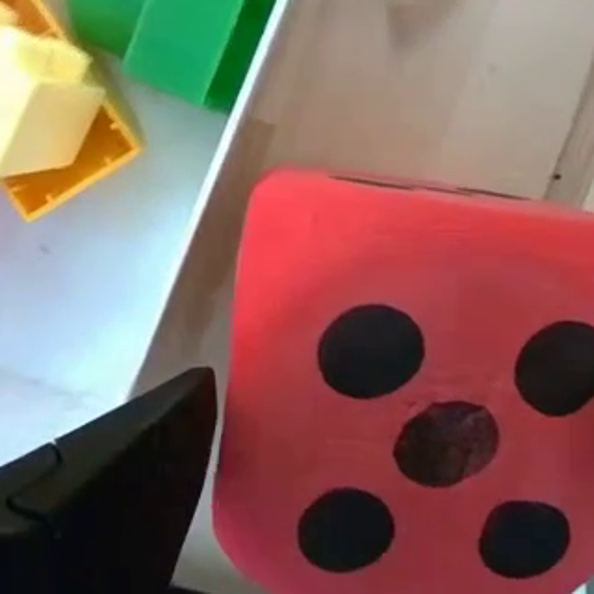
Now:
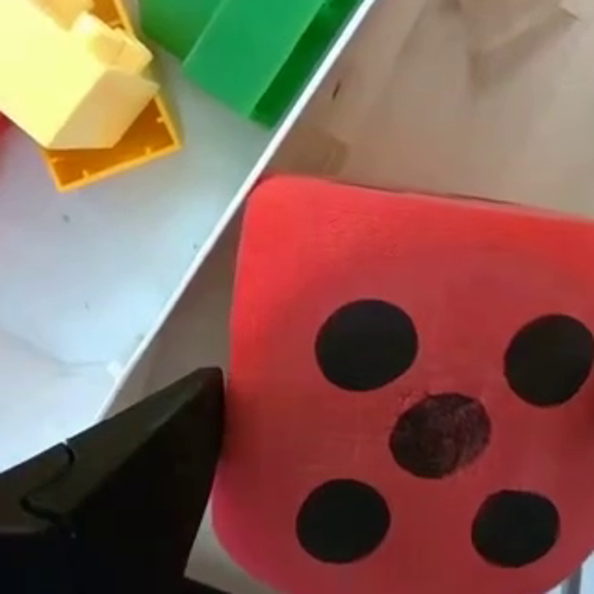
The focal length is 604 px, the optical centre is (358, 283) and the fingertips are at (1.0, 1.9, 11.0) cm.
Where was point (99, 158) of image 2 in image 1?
[61, 179]
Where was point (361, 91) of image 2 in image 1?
[286, 66]
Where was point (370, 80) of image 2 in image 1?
[293, 53]
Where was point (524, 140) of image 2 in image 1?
[459, 96]
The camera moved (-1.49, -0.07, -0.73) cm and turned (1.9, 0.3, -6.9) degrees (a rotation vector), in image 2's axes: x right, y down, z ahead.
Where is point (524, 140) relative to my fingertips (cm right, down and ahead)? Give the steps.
Match in image 1: (459, 96)
Lens distortion: small
Corrected for the turn = (459, 96) rotated by (-1.9, -0.3, 6.9) degrees = (475, 131)
Disparity in x = 475 - 524 = -49 px
Pixels from centre = 475 - 358 = 117 px
Depth = (focal length * move right - pixels from centre * move ahead) / disparity = (604 * (-1.49) - 117 * (-0.73)) / (-49) = (-899.96 - (-85.41)) / (-49) = -814.55 / (-49) = 16.6 cm
Right of the camera = (x - centre x) * depth / focal length = (524 - 358) * 16.6 / 604 = 4.6 cm
Down from the camera = (y - centre y) * depth / focal length = (140 - 283) * 16.6 / 604 = -3.9 cm
From the fingertips = (right, down, depth) - fingertips = (4.6, -3.9, 16.6) - (1.0, 1.9, 11.0) = (3.6, -5.8, 5.6) cm
Between the fingers? no
